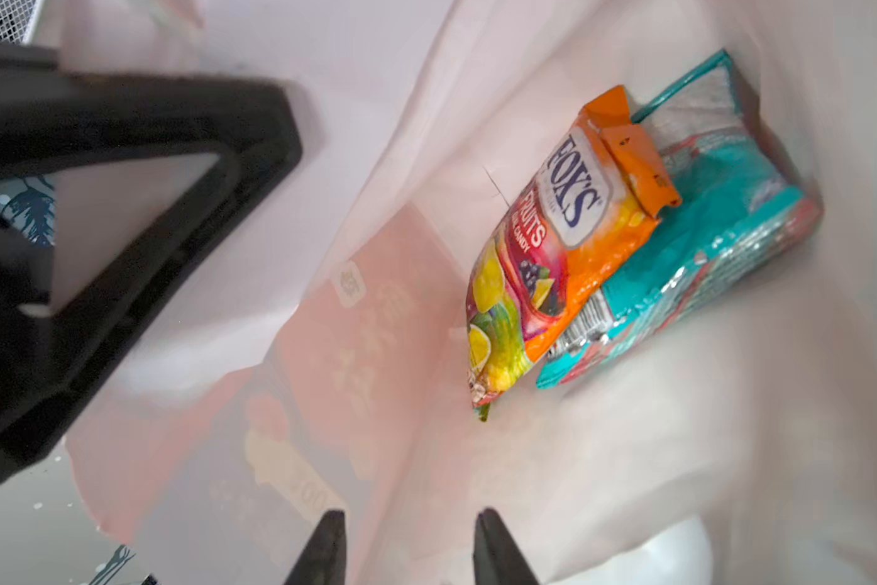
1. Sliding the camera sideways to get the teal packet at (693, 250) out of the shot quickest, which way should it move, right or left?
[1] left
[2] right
[1] left
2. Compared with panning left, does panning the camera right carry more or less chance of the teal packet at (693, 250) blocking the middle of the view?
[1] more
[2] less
[1] more
